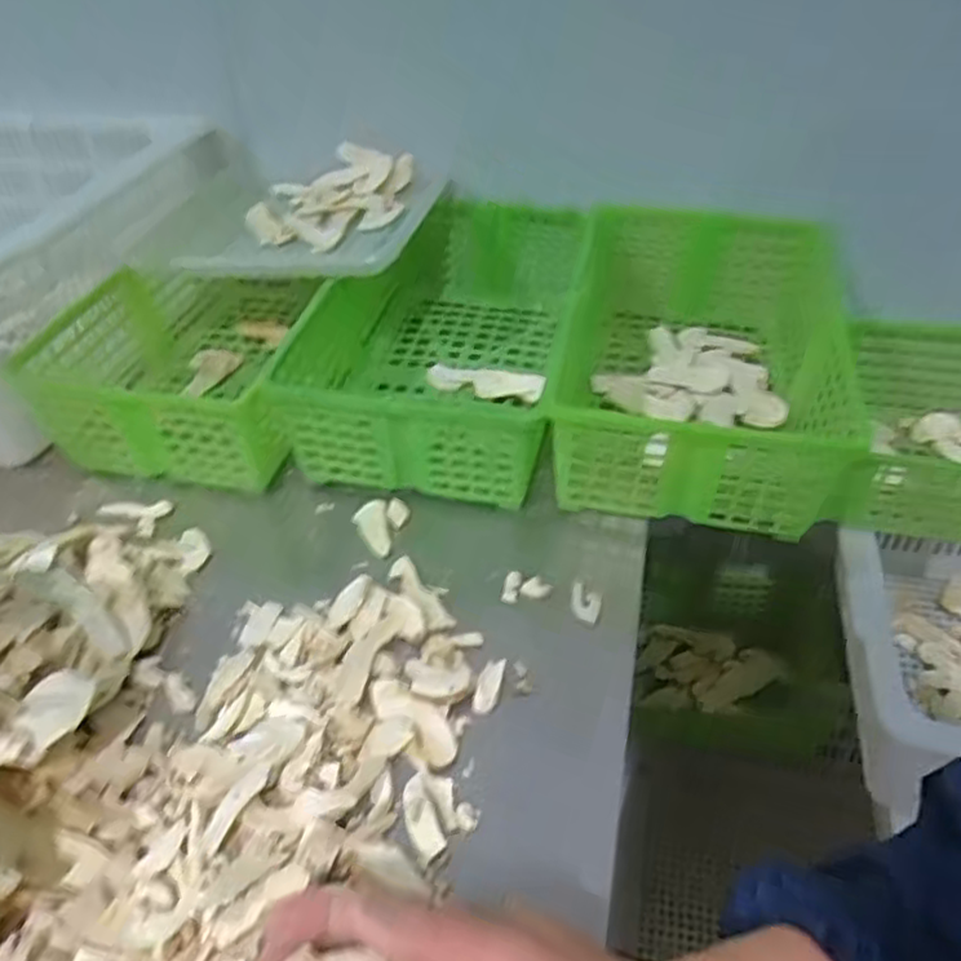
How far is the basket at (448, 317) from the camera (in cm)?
70.8
